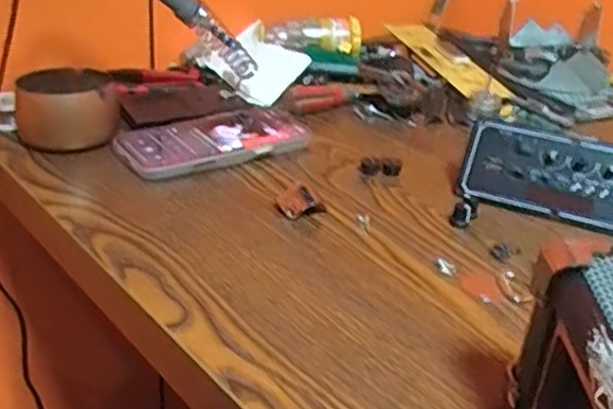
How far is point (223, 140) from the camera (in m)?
0.592
